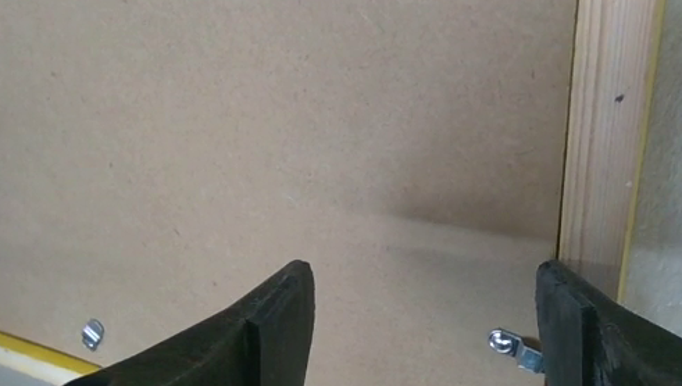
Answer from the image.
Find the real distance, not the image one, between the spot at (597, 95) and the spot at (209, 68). 10.9 centimeters.
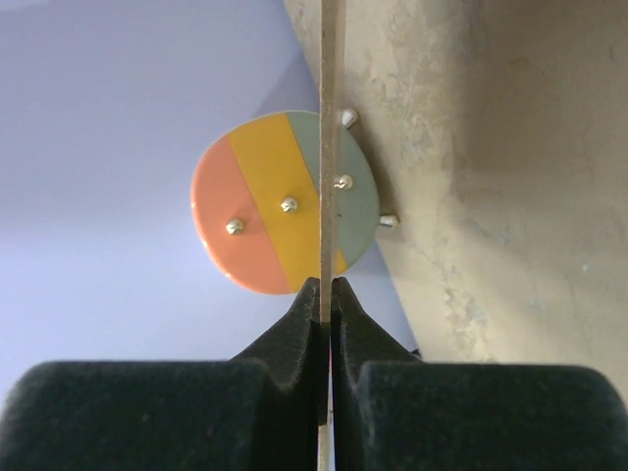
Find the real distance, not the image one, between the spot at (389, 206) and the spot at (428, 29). 27.3 centimeters.
